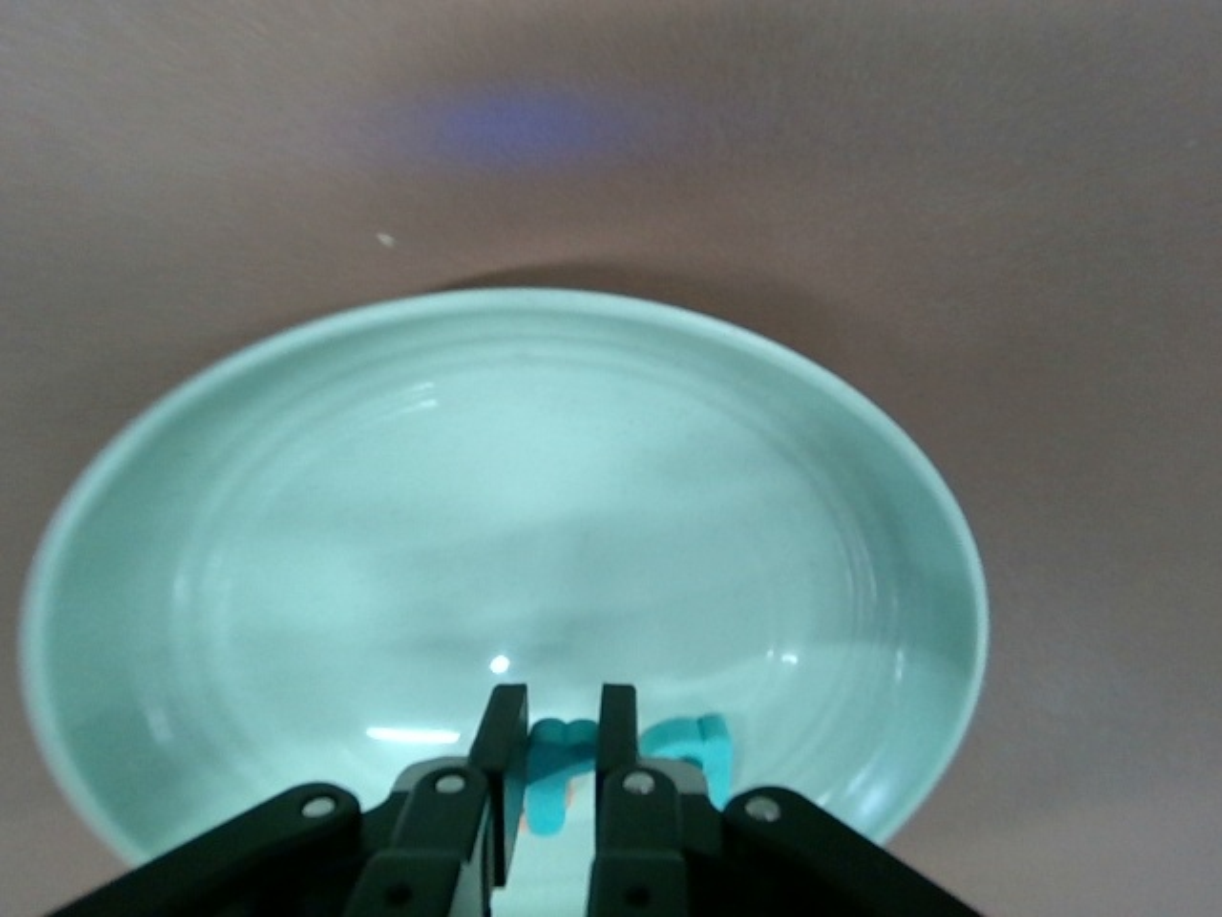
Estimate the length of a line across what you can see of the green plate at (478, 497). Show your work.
Physical size: about 17.6 cm
Edges: (31, 584), (977, 557)
Size in pixels = sqrt((977 - 31)^2 + (584 - 557)^2) = 946 px
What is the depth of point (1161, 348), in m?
0.16
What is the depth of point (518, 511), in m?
0.16
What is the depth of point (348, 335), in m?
0.12
